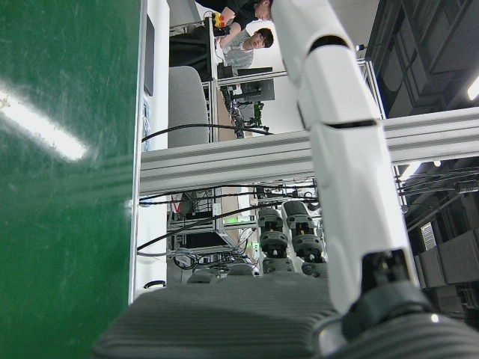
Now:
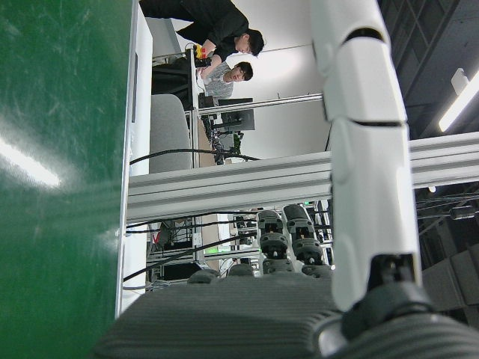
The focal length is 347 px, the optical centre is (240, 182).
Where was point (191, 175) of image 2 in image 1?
[204, 149]
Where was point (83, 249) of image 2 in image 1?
[97, 221]
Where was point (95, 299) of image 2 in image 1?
[110, 267]
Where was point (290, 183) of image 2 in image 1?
[301, 157]
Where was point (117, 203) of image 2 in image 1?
[130, 178]
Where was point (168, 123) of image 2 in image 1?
[185, 95]
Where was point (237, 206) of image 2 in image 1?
[249, 179]
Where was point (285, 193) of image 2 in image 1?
[296, 166]
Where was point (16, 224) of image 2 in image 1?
[32, 199]
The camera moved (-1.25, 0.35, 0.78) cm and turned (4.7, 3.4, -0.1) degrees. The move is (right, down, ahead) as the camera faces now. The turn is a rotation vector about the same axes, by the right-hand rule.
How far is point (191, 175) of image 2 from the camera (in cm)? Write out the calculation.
Same point in image 1: (204, 149)
Lens distortion: small
Without the rotation = (204, 149) rotated by (-4.7, -3.4, 0.1) degrees = (183, 177)
Parallax in x = 183 − 191 = -8 px, too small to triangulate
Depth by eye ≈ 47.0 cm
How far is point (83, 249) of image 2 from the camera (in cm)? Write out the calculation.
Same point in image 1: (97, 221)
Lens distortion: small
Without the rotation = (97, 221) rotated by (-4.7, -3.4, 0.1) degrees = (70, 251)
Parallax in x = 70 − 83 = -13 px
Pixels from centre = 70 − 240 = -170 px
Depth = (focal length × move right − pixels from centre × move ahead) ÷ parallax = (347 × (-1.25) − (-170) × 0.78) ÷ (-13) = (-433.75 − (-132.6)) ÷ (-13) = -301.15 ÷ (-13) = 23.2 cm
